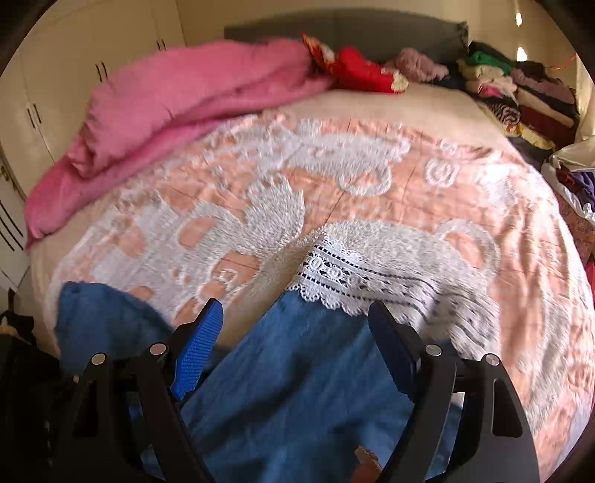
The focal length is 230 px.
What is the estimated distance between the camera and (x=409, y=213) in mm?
261

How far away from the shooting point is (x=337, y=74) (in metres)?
0.734

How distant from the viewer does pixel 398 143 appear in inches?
15.26

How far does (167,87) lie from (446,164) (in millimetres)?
594

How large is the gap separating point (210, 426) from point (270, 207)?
0.250 metres

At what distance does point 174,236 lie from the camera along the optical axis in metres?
0.281

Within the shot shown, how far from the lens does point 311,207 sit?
0.283m

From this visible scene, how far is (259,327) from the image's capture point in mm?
169

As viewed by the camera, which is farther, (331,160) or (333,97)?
(333,97)

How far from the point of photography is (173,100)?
1.285 feet

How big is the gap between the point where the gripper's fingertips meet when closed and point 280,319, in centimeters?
5.5

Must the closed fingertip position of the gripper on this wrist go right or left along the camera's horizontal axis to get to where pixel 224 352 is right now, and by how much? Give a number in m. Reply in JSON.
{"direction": "left", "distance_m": 0.059}

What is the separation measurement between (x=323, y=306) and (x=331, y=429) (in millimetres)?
101

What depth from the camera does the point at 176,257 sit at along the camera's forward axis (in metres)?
0.257

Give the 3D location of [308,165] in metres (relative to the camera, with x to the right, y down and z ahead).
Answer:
(0.020, -0.125, 0.348)

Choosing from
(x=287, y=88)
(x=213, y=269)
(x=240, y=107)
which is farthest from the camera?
(x=287, y=88)

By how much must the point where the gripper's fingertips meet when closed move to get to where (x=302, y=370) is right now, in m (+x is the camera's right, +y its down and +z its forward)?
(0.003, 0.049, 0.008)

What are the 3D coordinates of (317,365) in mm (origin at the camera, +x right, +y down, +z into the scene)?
(15, 82, 139)

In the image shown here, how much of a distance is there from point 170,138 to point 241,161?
1.033 ft

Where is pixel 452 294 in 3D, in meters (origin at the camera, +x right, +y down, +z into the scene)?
(0.138, 0.044, 0.163)

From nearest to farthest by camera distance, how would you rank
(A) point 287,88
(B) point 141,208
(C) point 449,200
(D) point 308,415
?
1. (D) point 308,415
2. (C) point 449,200
3. (B) point 141,208
4. (A) point 287,88

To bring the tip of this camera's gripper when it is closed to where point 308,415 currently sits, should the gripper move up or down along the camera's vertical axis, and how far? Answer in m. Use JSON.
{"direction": "down", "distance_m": 0.081}

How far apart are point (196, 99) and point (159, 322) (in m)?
0.520

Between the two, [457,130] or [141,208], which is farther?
[457,130]

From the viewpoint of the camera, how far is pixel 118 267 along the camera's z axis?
0.262 metres

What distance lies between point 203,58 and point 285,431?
0.716 meters

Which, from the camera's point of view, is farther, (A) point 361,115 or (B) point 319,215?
(A) point 361,115
